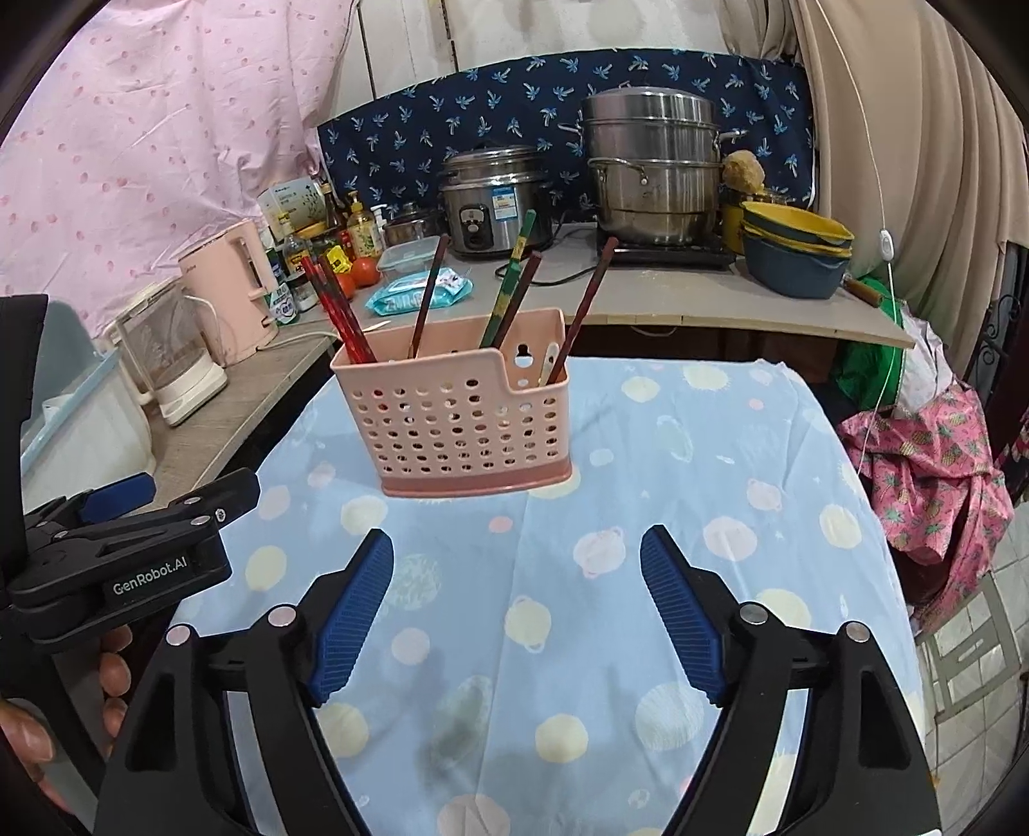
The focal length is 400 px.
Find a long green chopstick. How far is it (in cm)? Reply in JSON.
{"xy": [512, 274], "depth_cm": 23.2}
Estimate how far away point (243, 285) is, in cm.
56.3
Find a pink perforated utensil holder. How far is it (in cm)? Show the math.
Location: (458, 419)
Opposite edges: (354, 418), (566, 396)
Size in pixels = sqrt((566 - 354)^2 + (418 - 396)^2) = 213 px
Real size ≈ 17.6 cm
Depth = focal length * real size / size in pixels = 400 * 17.6 / 213 = 33.1 cm
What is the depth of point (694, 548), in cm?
28.8
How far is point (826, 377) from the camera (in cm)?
65.8
